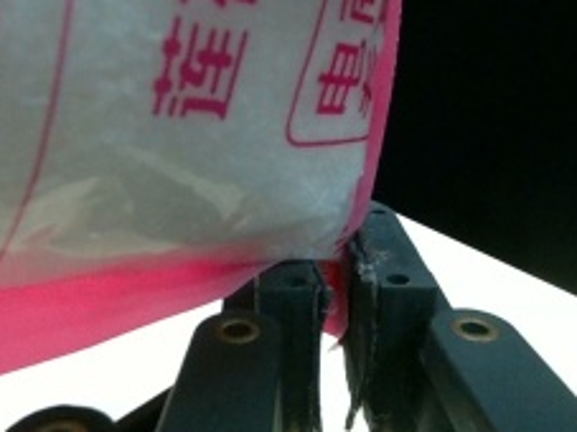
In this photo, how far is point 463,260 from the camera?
31.8cm

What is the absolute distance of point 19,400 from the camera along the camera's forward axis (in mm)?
180

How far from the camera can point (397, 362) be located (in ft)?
0.267

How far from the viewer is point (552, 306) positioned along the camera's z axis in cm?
29.2

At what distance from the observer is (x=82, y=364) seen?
7.79 inches

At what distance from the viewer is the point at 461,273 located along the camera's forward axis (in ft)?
1.003

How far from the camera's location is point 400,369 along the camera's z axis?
0.082 meters
